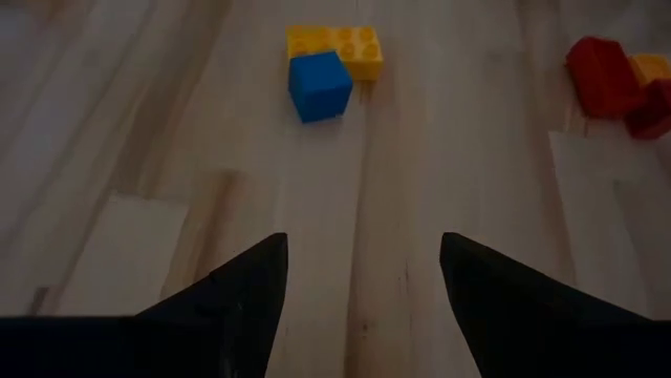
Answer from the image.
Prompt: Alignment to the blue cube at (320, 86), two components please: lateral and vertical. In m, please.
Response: left: 0.021, then up: 0.046

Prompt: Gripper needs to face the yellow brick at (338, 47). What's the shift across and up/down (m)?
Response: left: 0.011, then up: 0.069

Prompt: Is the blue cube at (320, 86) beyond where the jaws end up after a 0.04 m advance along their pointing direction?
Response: yes

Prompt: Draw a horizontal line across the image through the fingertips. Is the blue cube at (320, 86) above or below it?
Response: above

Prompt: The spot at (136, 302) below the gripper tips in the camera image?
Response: yes

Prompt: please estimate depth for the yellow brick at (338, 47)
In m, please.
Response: 0.226

